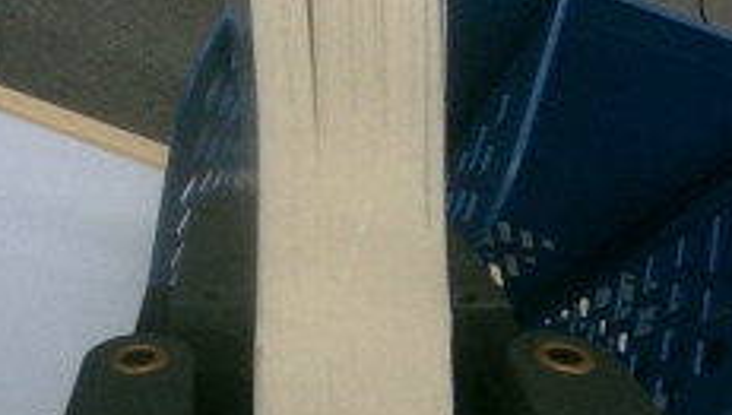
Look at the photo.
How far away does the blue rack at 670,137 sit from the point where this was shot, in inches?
Maybe 10.0 in.

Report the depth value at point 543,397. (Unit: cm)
I'd say 7.0 cm.

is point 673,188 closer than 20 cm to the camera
No

